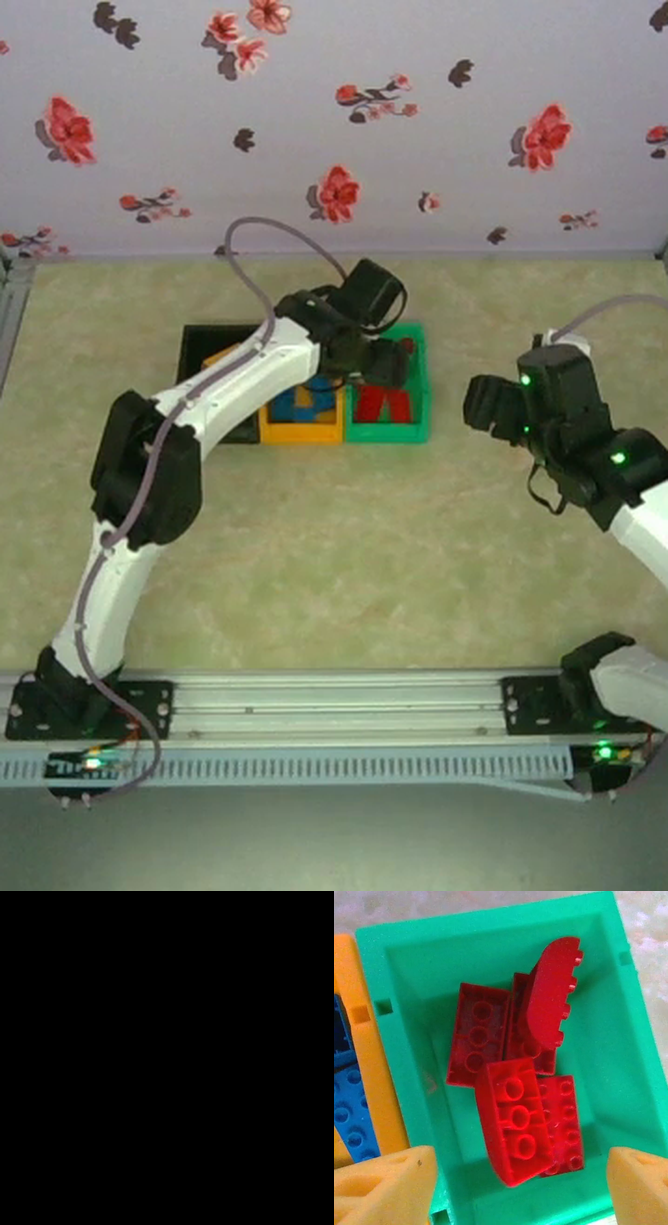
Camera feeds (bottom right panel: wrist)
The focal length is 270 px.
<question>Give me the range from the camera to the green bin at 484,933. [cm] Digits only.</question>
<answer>12.2</answer>
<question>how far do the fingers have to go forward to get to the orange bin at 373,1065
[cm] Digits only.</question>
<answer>2.5</answer>
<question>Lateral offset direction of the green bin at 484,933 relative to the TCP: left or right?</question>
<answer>left</answer>
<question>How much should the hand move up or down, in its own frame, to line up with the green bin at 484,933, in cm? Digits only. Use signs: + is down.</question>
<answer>-6.2</answer>
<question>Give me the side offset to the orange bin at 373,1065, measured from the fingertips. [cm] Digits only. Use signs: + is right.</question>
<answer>-6.1</answer>
